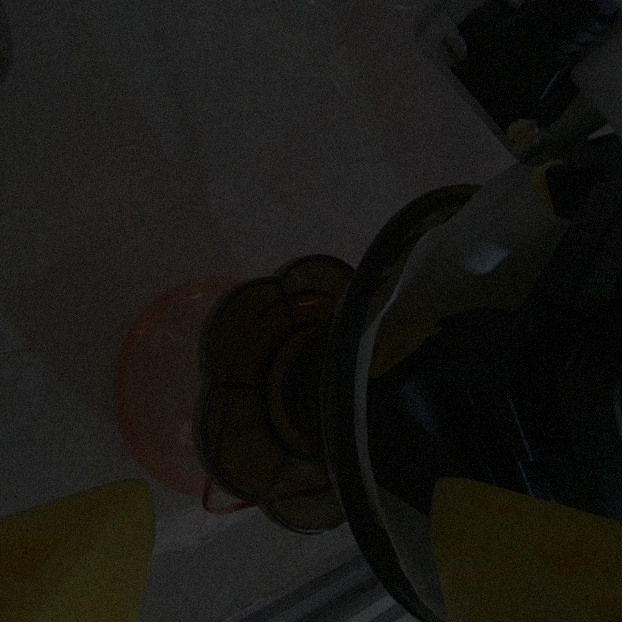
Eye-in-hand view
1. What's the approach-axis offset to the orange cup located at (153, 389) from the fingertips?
131 mm.
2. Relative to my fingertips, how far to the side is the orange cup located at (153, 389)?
Left by 63 mm.
